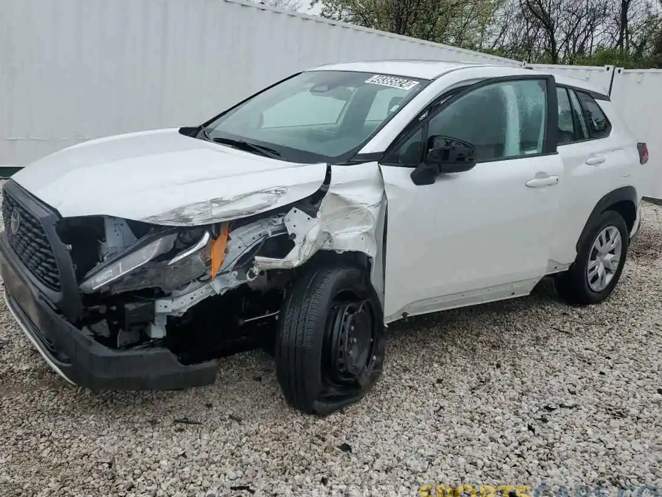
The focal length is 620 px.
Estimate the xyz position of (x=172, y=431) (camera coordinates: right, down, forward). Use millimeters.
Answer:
(-724, 835, 2842)

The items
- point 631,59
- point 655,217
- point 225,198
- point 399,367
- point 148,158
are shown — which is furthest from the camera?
point 631,59

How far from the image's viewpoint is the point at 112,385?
2.49m

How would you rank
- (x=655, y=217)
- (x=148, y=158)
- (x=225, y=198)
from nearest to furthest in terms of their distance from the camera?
(x=225, y=198) < (x=148, y=158) < (x=655, y=217)

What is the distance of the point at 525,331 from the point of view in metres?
4.32

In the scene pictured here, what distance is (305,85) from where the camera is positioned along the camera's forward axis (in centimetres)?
408

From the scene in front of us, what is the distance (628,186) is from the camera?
15.6ft

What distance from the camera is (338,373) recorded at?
2.93 m

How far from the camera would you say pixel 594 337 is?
4.30 m

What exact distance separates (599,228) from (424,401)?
214 cm

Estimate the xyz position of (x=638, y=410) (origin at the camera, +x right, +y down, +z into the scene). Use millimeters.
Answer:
(1654, 869, 3372)

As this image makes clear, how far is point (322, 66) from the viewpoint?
14.3ft

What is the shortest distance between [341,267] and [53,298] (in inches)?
50.4

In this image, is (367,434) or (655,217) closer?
(367,434)

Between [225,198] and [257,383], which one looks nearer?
[225,198]

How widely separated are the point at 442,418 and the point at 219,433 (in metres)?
1.11

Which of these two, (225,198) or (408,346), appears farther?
(408,346)

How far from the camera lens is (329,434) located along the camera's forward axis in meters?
2.91

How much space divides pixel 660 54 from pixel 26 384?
73.4 ft

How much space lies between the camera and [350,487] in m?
2.57

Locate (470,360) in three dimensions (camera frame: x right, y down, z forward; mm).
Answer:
(852, 680, 3816)

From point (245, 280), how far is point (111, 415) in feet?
3.12

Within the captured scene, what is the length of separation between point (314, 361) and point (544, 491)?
1.11 meters
